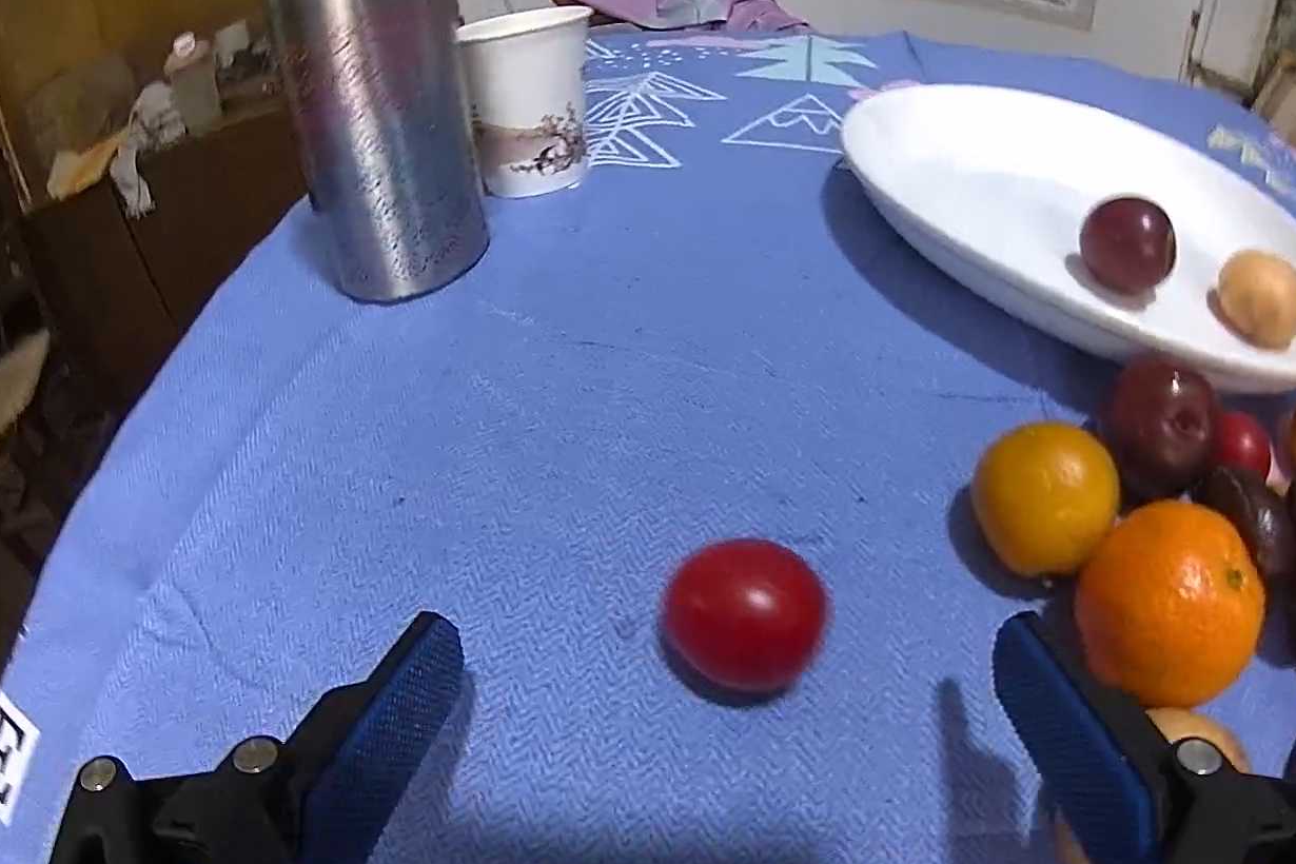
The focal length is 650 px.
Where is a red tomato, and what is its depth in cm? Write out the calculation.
Position in the image: (743, 608)
Opposite edges: (674, 577), (816, 648)
Span in pixels = √((816 − 674)² + (648 − 577)²) = 159 px
Real span ≈ 3.0 cm
Depth = focal length × real span / span in pixels = 650 × 3.0 / 159 = 12.3 cm
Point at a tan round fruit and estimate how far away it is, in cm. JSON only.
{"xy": [1176, 722], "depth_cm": 9.4}
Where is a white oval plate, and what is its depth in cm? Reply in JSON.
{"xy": [988, 180], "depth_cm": 28.0}
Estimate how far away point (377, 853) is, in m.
0.097
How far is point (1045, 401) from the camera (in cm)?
18.6
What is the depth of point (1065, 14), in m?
1.055
